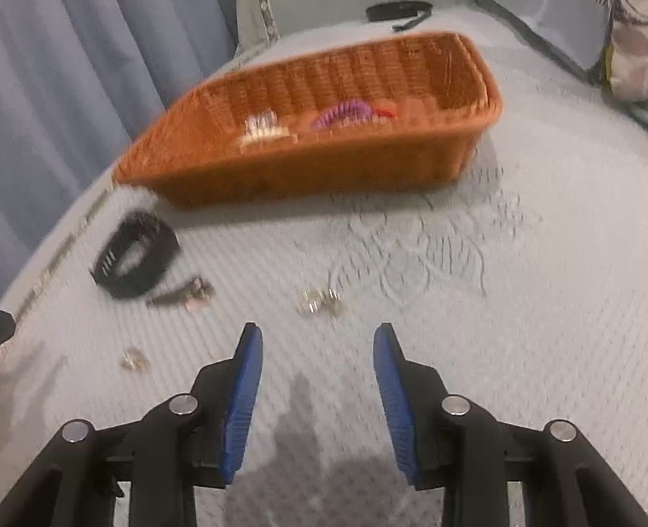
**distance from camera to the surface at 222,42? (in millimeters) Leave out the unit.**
996

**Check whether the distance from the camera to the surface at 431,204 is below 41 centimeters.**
Yes

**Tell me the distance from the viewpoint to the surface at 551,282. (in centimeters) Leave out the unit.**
16.1

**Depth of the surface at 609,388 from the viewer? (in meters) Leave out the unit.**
0.117

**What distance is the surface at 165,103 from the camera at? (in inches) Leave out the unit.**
30.7

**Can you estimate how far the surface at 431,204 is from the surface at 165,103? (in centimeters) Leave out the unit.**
80.0

